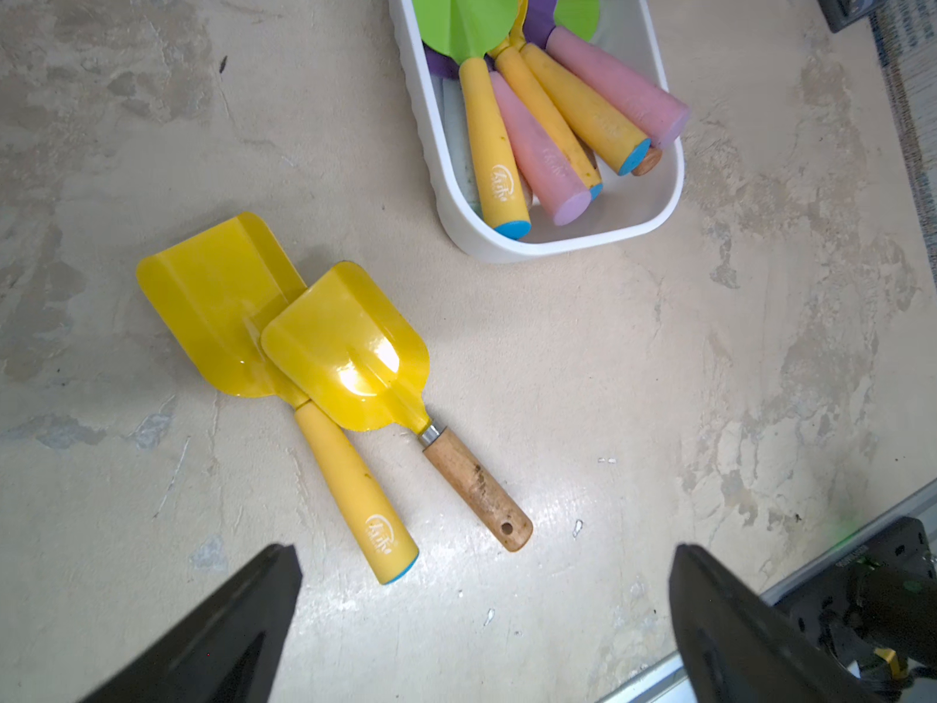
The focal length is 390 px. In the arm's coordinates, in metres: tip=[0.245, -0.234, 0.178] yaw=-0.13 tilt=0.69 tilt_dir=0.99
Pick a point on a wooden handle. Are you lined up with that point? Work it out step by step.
Wooden handle: at (479, 489)
Going straight down, the gripper lands at: (398, 465)
Error right in the image ≈ 0.044 m
Error up in the image ≈ -0.011 m
Image right, in the arm's axes = (cos(yaw), sin(yaw)) = (cos(-0.13), sin(-0.13)) = (0.992, -0.130)
Image up, in the arm's axes = (-sin(yaw), cos(yaw)) = (0.130, 0.992)
Move = error right × image right + error up × image up = 0.044 × (0.992, -0.130) + (-0.011) × (0.130, 0.992) = (0.042, -0.017) m
Goal = tip + move = (0.245, -0.234) + (0.042, -0.017) = (0.287, -0.251) m
Length of the move = √(0.042² + (-0.017)²) = 0.045 m
Lined up (within 0.02 m)? 0.045 ≥ 0.02, so no
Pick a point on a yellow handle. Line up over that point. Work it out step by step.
Yellow handle: at (378, 528)
Going straight down, the gripper lands at: (398, 465)
Error right in the image ≈ -0.014 m
Error up in the image ≈ -0.026 m
Image right, in the arm's axes = (cos(yaw), sin(yaw)) = (cos(-0.13), sin(-0.13)) = (0.992, -0.130)
Image up, in the arm's axes = (-sin(yaw), cos(yaw)) = (0.130, 0.992)
Move = error right × image right + error up × image up = -0.014 × (0.992, -0.130) + (-0.026) × (0.130, 0.992) = (-0.017, -0.024) m
Goal = tip + move = (0.245, -0.234) + (-0.017, -0.024) = (0.228, -0.258) m
Length of the move = √((-0.017)² + (-0.024)²) = 0.029 m
Lined up before the move (within 0.02 m)? 0.029 ≥ 0.02, so no
